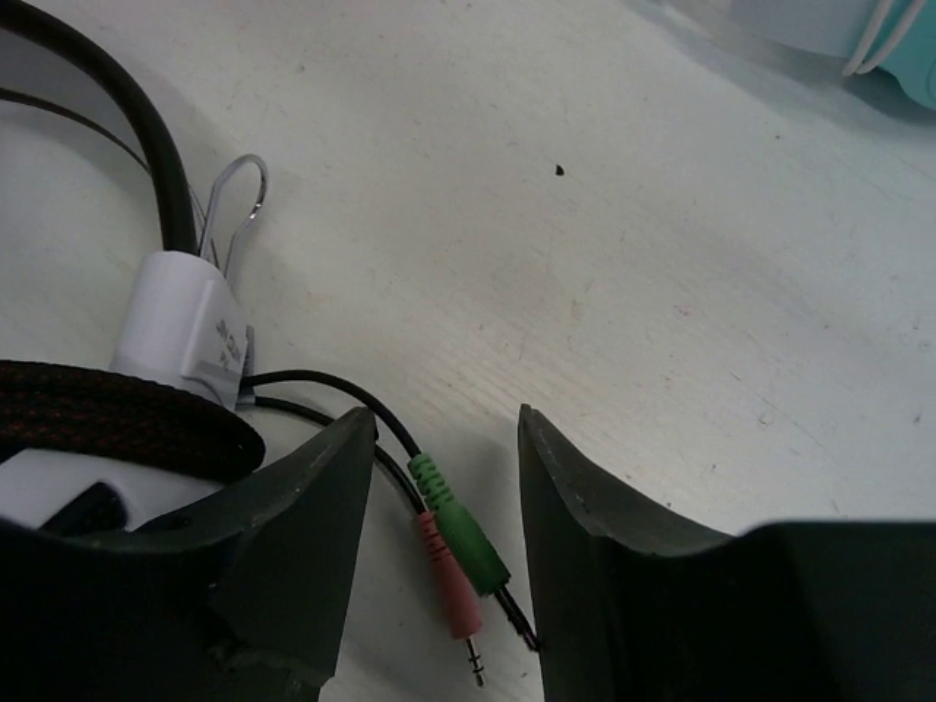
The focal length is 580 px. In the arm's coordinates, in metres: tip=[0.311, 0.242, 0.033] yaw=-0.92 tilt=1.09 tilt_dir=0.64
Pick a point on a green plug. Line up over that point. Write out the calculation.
Green plug: pixel (457, 530)
Where the gripper would land: (444, 428)
Offset right in the image ≈ 0.004 m
Offset up in the image ≈ -0.028 m
Image right, in the arm's axes = (cos(yaw), sin(yaw)) = (cos(-0.92), sin(-0.92)) = (0.606, -0.796)
Image up, in the arm's axes = (-sin(yaw), cos(yaw)) = (0.796, 0.606)
Move = offset right × image right + offset up × image up = 0.004 × (0.606, -0.796) + (-0.028) × (0.796, 0.606) = (-0.020, -0.020) m
Target = tip + move = (0.311, 0.242) + (-0.020, -0.020) = (0.291, 0.222) m
Distance to move = √((-0.020)² + (-0.020)²) = 0.028 m
Lined up before the move (within 0.02 m)? 0.028 ≥ 0.02, so no
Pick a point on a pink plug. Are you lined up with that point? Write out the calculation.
Pink plug: pixel (448, 579)
Where the gripper would land: (444, 428)
Offset right in the image ≈ 0.001 m
Offset up in the image ≈ -0.043 m
Image right, in the arm's axes = (cos(yaw), sin(yaw)) = (cos(-0.92), sin(-0.92)) = (0.606, -0.796)
Image up, in the arm's axes = (-sin(yaw), cos(yaw)) = (0.796, 0.606)
Move = offset right × image right + offset up × image up = 0.001 × (0.606, -0.796) + (-0.043) × (0.796, 0.606) = (-0.034, -0.027) m
Target = tip + move = (0.311, 0.242) + (-0.034, -0.027) = (0.277, 0.215) m
Distance to move = √((-0.034)² + (-0.027)²) = 0.043 m
Lined up (within 0.02 m)? 0.043 ≥ 0.02, so no
